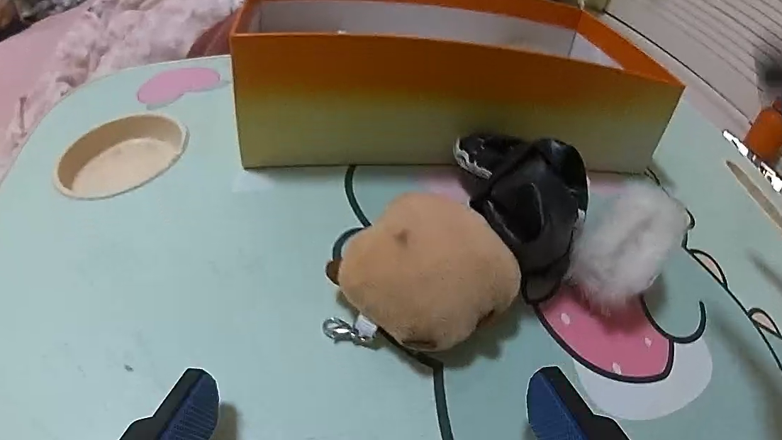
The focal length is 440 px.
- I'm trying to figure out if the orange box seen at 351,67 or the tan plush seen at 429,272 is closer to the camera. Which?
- the tan plush
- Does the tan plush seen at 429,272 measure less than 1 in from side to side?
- no
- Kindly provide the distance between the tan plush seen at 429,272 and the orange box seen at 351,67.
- approximately 3.6 in
